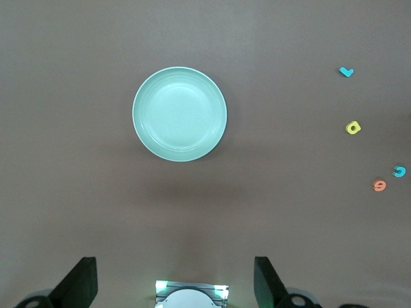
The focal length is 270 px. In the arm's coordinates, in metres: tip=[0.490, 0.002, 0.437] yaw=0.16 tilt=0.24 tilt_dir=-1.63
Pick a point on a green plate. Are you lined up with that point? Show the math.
Green plate: pixel (179, 114)
Spot straight below the gripper: (198, 125)
Gap right in the picture ≈ -0.040 m
Gap up in the picture ≈ 0.026 m
Picture right, in the arm's axes = (cos(yaw), sin(yaw)) = (cos(0.16), sin(0.16)) = (0.987, 0.159)
Picture up, in the arm's axes = (-sin(yaw), cos(yaw)) = (-0.159, 0.987)
Move = gap right × picture right + gap up × picture up = -0.040 × (0.987, 0.159) + 0.026 × (-0.159, 0.987) = (-0.044, 0.019) m
Goal = tip + move = (0.490, 0.002) + (-0.044, 0.019) = (0.446, 0.021) m
Length of the move = √((-0.044)² + 0.019²) = 0.048 m
Lined up (within 0.02 m)? 0.048 ≥ 0.02, so no
